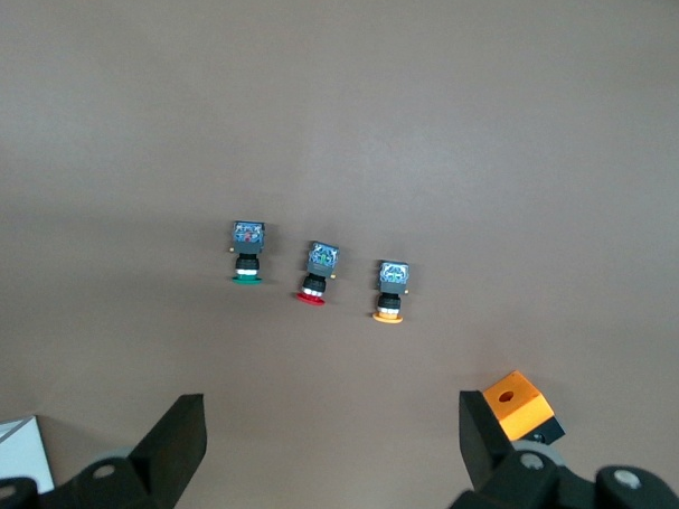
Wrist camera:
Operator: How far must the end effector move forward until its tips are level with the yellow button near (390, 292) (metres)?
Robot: around 0.386 metres
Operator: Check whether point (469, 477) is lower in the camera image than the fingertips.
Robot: yes
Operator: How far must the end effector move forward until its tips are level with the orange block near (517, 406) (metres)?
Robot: around 0.349 metres
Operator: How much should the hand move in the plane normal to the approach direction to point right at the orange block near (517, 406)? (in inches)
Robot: 8.2 inches right, 7.3 inches down
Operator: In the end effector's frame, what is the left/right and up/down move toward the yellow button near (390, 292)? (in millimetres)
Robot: 53 millimetres right, 49 millimetres down
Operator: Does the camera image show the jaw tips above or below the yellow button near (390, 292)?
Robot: below
